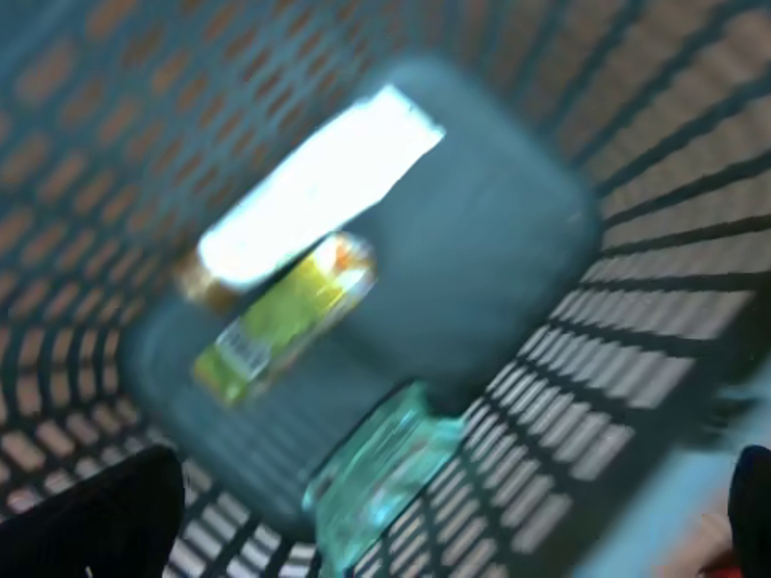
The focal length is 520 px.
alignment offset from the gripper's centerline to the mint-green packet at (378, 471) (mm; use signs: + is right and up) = -45, -189
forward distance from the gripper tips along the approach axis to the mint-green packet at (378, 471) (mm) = 189
